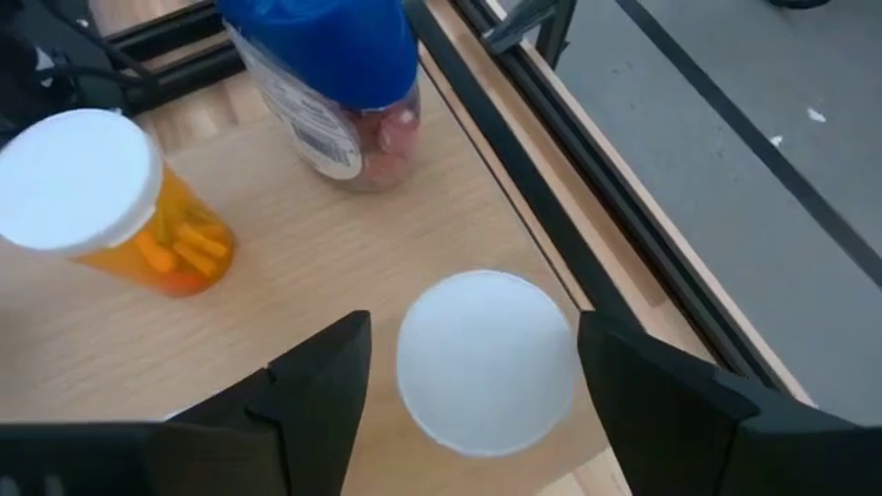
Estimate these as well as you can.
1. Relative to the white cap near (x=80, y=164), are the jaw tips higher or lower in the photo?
lower
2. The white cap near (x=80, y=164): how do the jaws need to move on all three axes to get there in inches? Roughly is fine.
5 left, 1 up and 1 forward
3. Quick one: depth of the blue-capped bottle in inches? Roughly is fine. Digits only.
5
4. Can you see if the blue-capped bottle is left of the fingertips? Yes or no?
yes
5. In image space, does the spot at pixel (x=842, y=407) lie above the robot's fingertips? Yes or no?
no
